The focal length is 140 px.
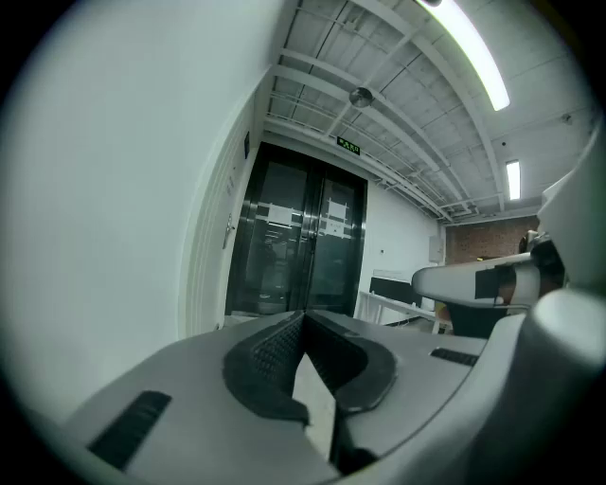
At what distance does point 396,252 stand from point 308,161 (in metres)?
2.28

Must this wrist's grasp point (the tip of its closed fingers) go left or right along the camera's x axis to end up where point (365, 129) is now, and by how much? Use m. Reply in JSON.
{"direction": "right", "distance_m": 0.810}

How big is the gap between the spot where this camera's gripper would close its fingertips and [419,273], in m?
0.11

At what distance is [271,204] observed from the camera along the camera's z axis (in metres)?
1.88

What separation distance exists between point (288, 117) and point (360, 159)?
3.880 ft

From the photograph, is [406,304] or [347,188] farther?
[347,188]

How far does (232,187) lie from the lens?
1097 mm

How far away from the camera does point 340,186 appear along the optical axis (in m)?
2.25

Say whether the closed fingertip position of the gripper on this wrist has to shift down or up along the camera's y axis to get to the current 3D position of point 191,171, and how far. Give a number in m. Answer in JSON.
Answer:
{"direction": "up", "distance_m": 0.290}

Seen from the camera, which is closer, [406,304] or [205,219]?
[205,219]

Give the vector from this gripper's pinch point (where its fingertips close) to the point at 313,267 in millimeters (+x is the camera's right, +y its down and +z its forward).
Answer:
(150, 312, 1898)

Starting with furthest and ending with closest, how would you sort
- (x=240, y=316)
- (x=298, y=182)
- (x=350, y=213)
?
(x=350, y=213), (x=298, y=182), (x=240, y=316)

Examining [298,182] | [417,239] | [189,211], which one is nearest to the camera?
[189,211]

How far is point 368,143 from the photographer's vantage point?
1689mm

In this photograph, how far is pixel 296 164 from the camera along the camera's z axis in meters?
2.02

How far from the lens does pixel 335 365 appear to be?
0.07m

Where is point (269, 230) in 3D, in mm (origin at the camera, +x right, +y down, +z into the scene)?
(-441, -151, 1854)

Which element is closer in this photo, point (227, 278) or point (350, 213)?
point (227, 278)

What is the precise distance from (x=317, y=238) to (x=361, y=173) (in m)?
1.43

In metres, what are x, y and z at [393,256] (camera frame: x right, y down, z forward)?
(1.704, 0.268, 2.420)

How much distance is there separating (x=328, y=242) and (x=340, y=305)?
103.1 centimetres

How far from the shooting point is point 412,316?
253.7 centimetres

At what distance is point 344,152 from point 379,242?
5.158 feet

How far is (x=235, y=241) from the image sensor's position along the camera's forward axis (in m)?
1.62

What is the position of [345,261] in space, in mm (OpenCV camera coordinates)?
(670, 315, 2196)

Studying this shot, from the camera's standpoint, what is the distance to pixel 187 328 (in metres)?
0.54

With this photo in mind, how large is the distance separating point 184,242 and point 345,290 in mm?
2211
